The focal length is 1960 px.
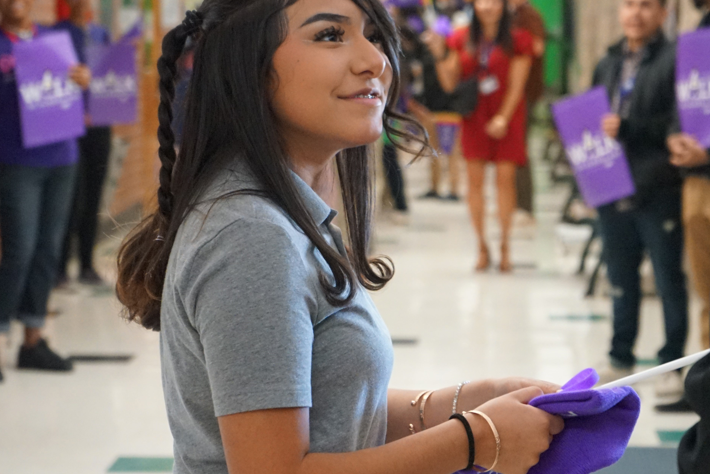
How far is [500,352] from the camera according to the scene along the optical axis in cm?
969

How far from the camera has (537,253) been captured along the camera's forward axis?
15229mm

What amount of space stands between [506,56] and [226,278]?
11.1 meters

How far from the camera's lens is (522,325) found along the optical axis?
1079 cm

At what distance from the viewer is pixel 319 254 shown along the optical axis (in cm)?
238

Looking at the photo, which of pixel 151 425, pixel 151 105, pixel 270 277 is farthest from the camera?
pixel 151 105

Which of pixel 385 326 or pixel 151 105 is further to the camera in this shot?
pixel 151 105

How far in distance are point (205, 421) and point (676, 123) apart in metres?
5.52

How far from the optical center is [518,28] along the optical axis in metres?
15.5

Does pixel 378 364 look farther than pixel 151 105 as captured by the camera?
No

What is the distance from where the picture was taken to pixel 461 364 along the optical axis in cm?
930

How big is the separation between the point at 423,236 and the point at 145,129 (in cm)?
299

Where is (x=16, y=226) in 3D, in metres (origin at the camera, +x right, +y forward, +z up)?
(-1.48, 8.60, 0.05)

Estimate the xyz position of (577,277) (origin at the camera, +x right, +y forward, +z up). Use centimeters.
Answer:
(153, 1340, -28)

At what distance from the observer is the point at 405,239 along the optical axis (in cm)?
1659

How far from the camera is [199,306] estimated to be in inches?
87.2

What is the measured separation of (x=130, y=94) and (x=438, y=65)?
5.91 meters

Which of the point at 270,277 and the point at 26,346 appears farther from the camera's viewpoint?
the point at 26,346

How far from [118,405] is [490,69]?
5676mm

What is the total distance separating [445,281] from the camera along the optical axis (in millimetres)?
13247

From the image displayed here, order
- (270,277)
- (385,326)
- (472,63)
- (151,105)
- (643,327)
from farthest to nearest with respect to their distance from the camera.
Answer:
(151,105), (472,63), (643,327), (385,326), (270,277)

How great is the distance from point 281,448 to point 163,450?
504 centimetres

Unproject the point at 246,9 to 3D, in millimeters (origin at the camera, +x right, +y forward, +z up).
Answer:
(-137, 2484, 288)
